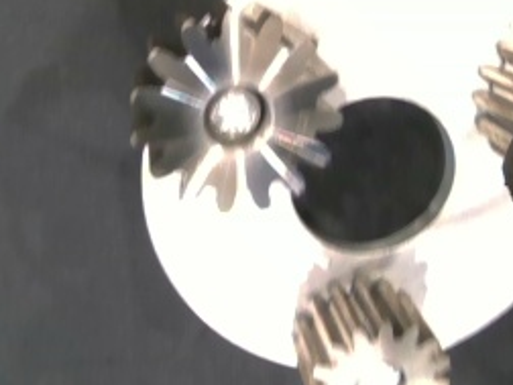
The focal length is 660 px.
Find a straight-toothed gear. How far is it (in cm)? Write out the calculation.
Position in the image: (229, 121)
Opposite edges: (133, 114), (326, 103)
Apparent span = √((326 - 133)² + (114 - 103)²) = 193 px
Actual span ≈ 4.6 cm
Depth = focal length · actual span / apparent span = 660 · 4.6 / 193 = 15.7 cm
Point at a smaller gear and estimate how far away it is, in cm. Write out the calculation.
Position in the image: (373, 361)
Opposite edges: (304, 383), (432, 336)
Apparent span = √((432 - 304)² + (383 - 336)²) = 136 px
Actual span ≈ 4.0 cm
Depth = focal length · actual span / apparent span = 660 · 4.0 / 136 = 19.4 cm
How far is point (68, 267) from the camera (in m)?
0.21
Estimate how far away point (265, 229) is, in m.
0.20
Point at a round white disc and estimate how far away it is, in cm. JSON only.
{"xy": [406, 1], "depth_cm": 17.9}
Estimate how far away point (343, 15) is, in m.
0.18
